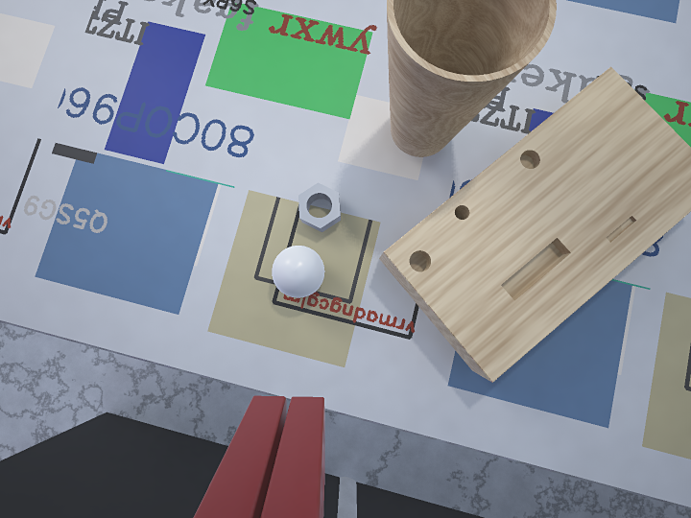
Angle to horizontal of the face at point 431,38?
83°
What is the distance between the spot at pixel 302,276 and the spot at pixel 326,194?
2.8 inches
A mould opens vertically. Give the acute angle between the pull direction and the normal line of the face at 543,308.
0°
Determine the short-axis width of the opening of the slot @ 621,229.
0.2 inches
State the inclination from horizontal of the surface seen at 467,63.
83°
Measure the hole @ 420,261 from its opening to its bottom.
0.6 inches
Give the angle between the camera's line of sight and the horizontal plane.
83°
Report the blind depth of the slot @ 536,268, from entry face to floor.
0.4 inches
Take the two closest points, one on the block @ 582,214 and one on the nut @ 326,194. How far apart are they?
1.8 inches
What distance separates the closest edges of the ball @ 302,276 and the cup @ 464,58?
4.3 inches
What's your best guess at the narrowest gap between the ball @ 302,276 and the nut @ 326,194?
0.7 inches
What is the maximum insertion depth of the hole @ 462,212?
0.7 inches
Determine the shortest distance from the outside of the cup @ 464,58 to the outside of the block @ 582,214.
1.3 inches
